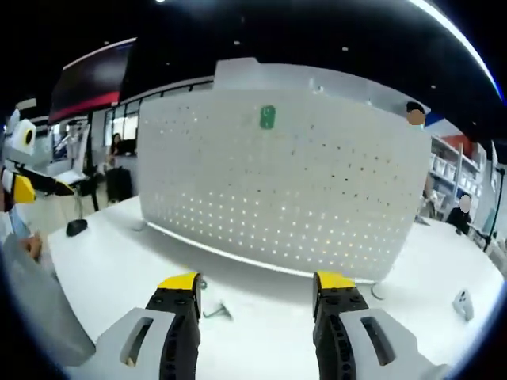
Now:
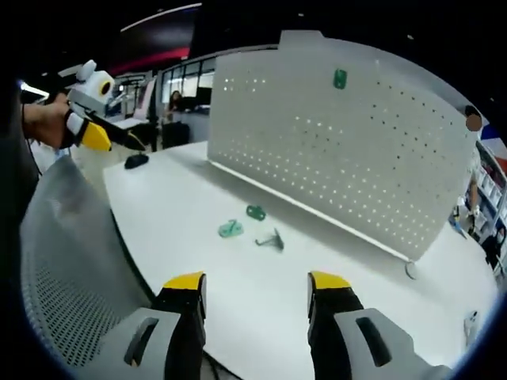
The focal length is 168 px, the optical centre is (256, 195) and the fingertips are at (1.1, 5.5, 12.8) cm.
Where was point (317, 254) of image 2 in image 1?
[269, 310]
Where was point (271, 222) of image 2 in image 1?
[214, 290]
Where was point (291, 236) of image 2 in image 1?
[237, 299]
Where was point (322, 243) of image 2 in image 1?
[268, 298]
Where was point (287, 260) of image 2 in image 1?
[239, 327]
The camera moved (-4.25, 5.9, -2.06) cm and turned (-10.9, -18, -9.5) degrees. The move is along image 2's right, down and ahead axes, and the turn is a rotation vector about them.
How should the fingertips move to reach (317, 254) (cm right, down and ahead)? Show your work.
Same point in image 1: (269, 310)
Lens distortion: too large to triangulate
Estimated depth ≈ 28.2 cm
Right of the camera ≈ 11.2 cm
Down from the camera ≈ 10.8 cm
From the fingertips = (right, down, depth) − fingertips = (11.2, 10.8, 28.2) − (1.1, 5.5, 12.8) = (10.1, 5.3, 15.4) cm
Between the fingers? no
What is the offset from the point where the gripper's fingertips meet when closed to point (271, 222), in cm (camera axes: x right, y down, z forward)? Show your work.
Same point in image 1: (214, 290)
Lens distortion: too large to triangulate
Estimated depth ≈ 34.3 cm
Right of the camera = (x − centre x) × depth ÷ focal length = (271 − 256) × 34.3 ÷ 168 = 3.1 cm
Down from the camera = (y − centre y) × depth ÷ focal length = (222 − 195) × 34.3 ÷ 168 = 5.5 cm
From the fingertips = (right, down, depth) − fingertips = (3.1, 5.5, 34.3) − (1.1, 5.5, 12.8) = (2.0, 0.0, 21.5) cm
Between the fingers? no
